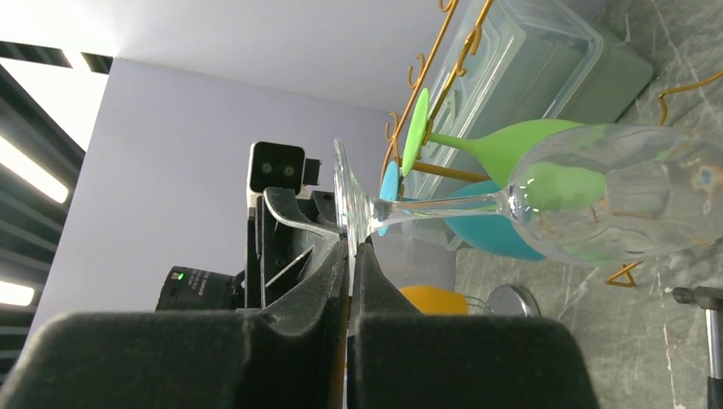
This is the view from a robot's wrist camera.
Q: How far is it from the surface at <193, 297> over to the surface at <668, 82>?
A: About 58.9 cm, straight-line.
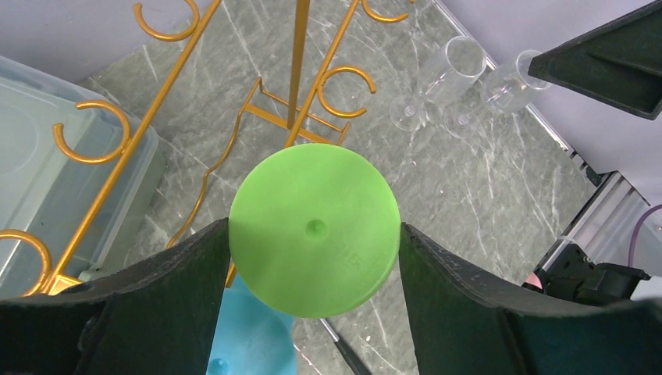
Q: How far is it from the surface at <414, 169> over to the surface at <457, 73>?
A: About 19.5 cm, straight-line.
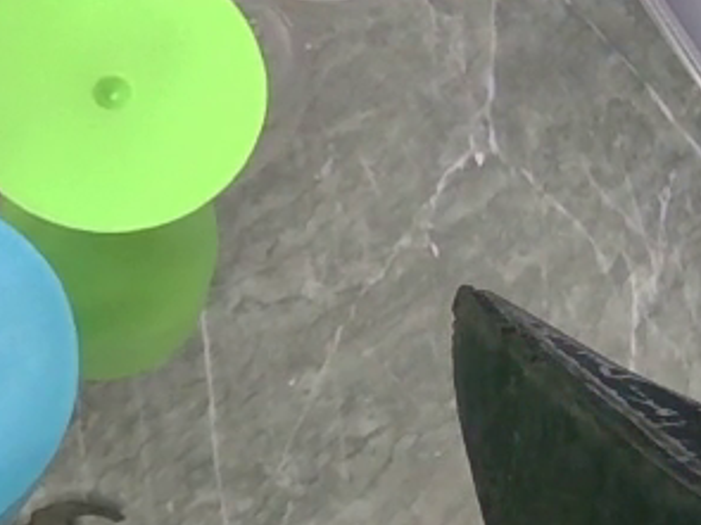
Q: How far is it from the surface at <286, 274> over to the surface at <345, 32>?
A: About 17.5 cm, straight-line.
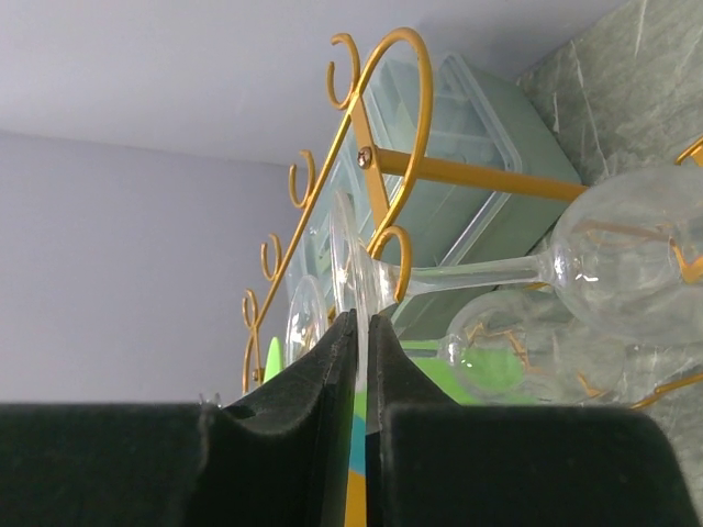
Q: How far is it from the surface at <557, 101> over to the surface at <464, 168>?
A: About 39.4 cm, straight-line.
